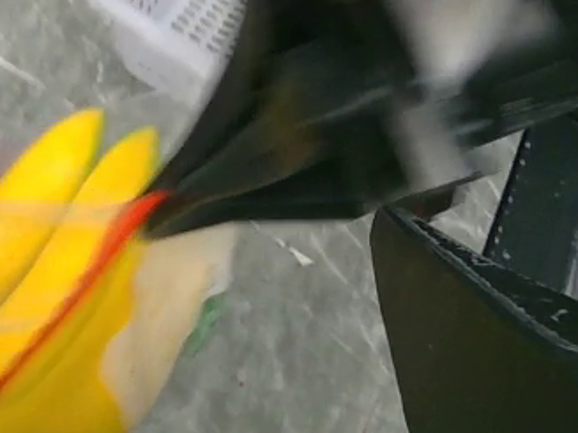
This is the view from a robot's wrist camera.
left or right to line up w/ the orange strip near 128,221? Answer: It's left for the orange strip near 128,221.
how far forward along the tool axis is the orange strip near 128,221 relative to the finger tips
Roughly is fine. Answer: Estimated 0.04 m.
